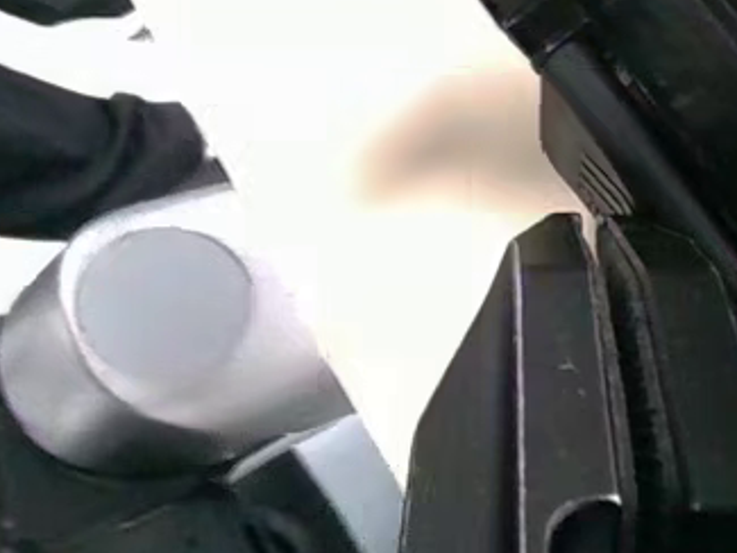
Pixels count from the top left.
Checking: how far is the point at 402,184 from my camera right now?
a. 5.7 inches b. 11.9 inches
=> a
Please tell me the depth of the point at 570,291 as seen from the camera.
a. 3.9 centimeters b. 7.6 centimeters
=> b
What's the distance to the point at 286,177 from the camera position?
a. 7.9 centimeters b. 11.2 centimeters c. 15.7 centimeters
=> c
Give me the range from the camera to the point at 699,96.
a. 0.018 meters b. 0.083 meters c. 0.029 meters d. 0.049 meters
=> b
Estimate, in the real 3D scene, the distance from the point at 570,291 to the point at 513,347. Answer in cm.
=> 0.9 centimeters
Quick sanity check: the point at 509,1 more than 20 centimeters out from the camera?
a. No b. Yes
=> a
